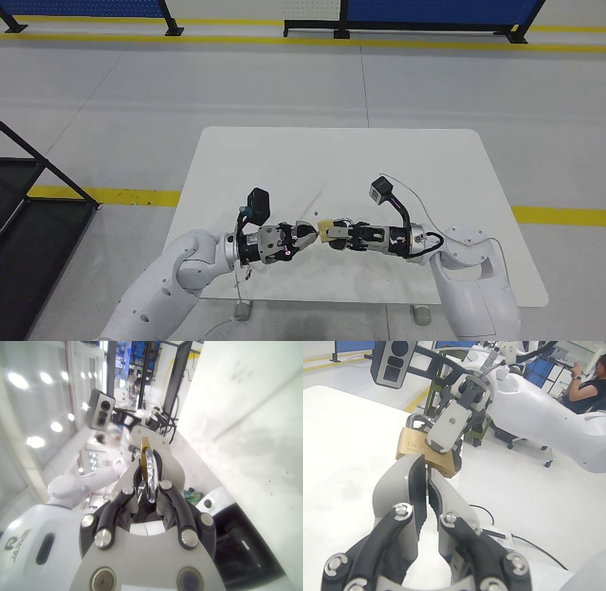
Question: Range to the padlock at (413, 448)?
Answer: roughly 5.2 inches

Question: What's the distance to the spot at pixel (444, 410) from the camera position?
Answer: roughly 6.4 inches

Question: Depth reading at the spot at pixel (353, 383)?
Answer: roughly 92.6 inches

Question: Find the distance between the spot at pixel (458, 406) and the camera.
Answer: roughly 6.1 inches

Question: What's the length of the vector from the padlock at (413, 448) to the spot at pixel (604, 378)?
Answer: roughly 92.6 inches

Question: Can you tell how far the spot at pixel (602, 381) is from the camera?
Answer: roughly 71.3 inches

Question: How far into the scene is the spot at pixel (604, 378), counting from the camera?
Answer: roughly 71.1 inches

